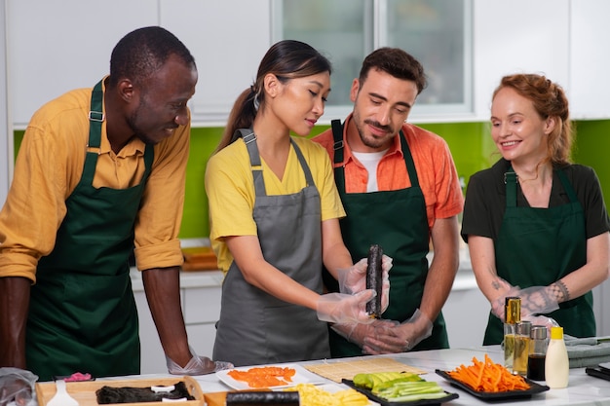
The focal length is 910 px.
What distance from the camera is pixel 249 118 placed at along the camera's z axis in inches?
114

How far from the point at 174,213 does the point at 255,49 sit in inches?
70.9

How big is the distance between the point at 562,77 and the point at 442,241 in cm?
210

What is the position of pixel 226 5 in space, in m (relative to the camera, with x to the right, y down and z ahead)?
(-0.37, -0.93, 4.27)

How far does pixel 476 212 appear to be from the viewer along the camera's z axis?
2.98 metres

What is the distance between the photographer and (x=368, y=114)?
2.93 meters

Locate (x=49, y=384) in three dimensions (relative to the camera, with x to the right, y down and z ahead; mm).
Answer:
(-622, 441, 2219)

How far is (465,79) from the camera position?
4723 millimetres

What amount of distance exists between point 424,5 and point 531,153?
6.03ft

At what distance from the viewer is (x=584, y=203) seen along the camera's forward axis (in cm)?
300

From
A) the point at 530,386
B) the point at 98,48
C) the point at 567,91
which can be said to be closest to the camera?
the point at 530,386

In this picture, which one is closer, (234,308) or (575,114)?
(234,308)

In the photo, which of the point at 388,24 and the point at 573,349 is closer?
the point at 573,349

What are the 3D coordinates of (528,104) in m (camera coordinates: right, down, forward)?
(0.72, -0.32, 2.96)

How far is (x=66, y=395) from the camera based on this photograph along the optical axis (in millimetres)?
2096

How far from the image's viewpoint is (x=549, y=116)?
9.80ft

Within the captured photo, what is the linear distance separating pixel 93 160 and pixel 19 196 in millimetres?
220

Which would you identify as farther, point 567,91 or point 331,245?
point 567,91

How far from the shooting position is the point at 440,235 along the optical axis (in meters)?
3.13

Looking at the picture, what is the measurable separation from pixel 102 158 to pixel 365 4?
2.37m

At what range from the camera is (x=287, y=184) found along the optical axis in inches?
112

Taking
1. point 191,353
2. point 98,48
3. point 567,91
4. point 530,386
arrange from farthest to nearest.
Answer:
point 567,91, point 98,48, point 191,353, point 530,386

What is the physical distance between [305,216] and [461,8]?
226cm
